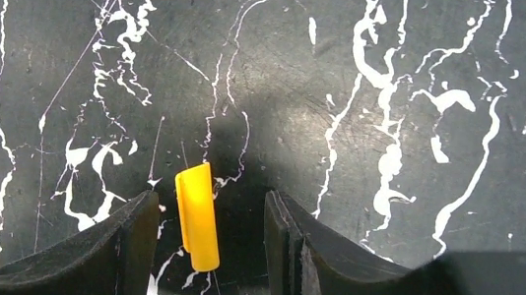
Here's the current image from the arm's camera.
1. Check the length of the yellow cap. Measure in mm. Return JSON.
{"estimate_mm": 40}
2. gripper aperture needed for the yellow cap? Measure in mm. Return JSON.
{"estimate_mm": 13}
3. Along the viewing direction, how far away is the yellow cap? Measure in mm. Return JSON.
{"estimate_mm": 148}
